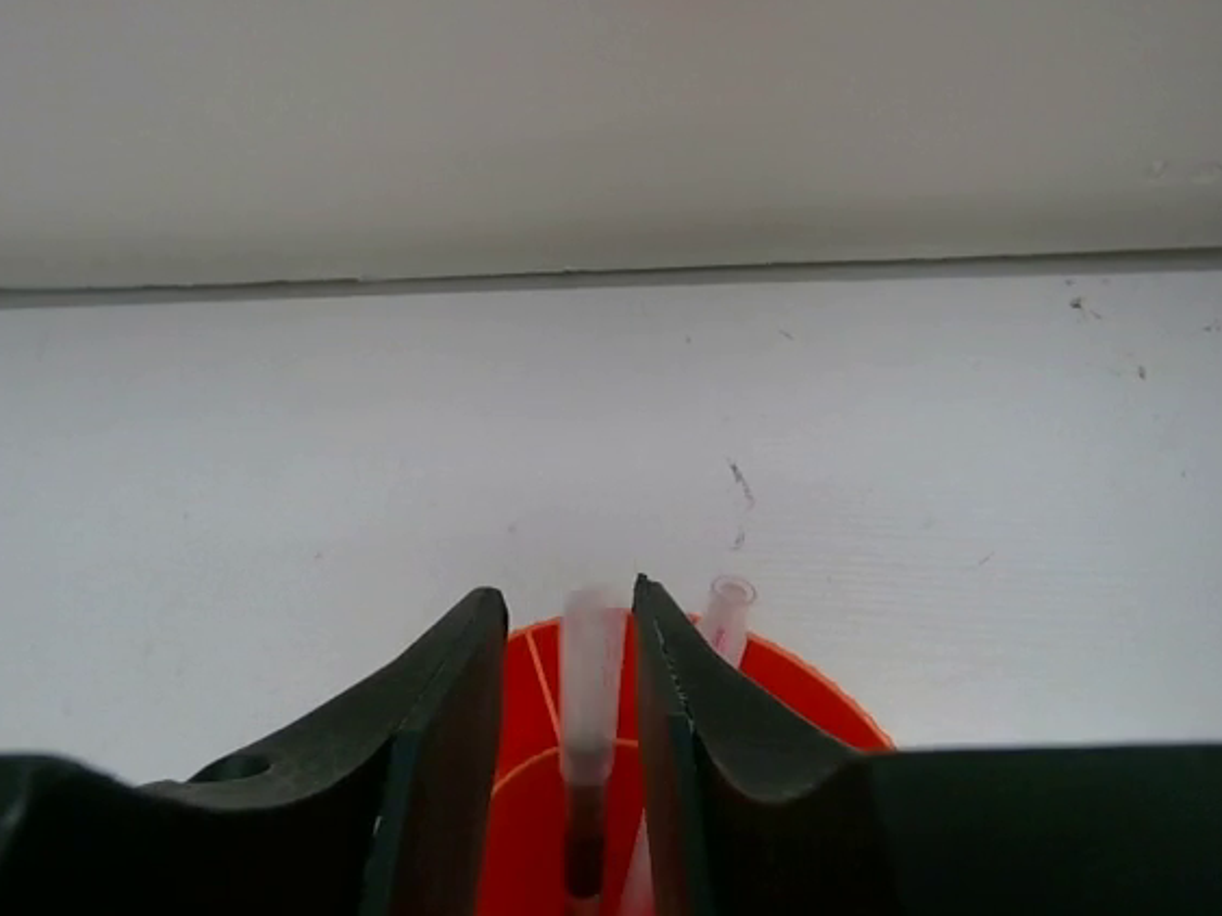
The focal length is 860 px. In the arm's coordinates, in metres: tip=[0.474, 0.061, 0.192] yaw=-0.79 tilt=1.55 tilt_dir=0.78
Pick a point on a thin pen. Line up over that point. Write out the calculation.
Thin pen: pixel (591, 704)
Where the gripper would land: (620, 748)
Offset right in the picture ≈ -0.008 m
Offset up in the picture ≈ 0.016 m
Picture right, in the arm's axes = (cos(yaw), sin(yaw)) = (cos(-0.79), sin(-0.79)) = (0.704, -0.710)
Picture up, in the arm's axes = (-sin(yaw), cos(yaw)) = (0.710, 0.704)
Move = offset right * picture right + offset up * picture up = -0.008 * (0.704, -0.710) + 0.016 * (0.710, 0.704) = (0.006, 0.017) m
New position = tip + move = (0.474, 0.061) + (0.006, 0.017) = (0.480, 0.078) m
Distance to move = sqrt(0.006^2 + 0.017^2) = 0.018 m
Already lined up (within 0.02 m)? 0.018 < 0.02, so yes
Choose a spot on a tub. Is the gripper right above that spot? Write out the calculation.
Tub: pixel (823, 700)
Where the gripper would land: (620, 748)
Offset right in the picture ≈ 0.049 m
Offset up in the picture ≈ 0.012 m
Picture right, in the arm's axes = (cos(yaw), sin(yaw)) = (cos(-0.79), sin(-0.79)) = (0.704, -0.710)
Picture up, in the arm's axes = (-sin(yaw), cos(yaw)) = (0.710, 0.704)
Move = offset right * picture right + offset up * picture up = 0.049 * (0.704, -0.710) + 0.012 * (0.710, 0.704) = (0.043, -0.026) m
New position = tip + move = (0.474, 0.061) + (0.043, -0.026) = (0.517, 0.035) m
Distance to move = sqrt(0.043^2 + (-0.026)^2) = 0.050 m
Lined up (within 0.02 m)? 0.050 >= 0.02, so no
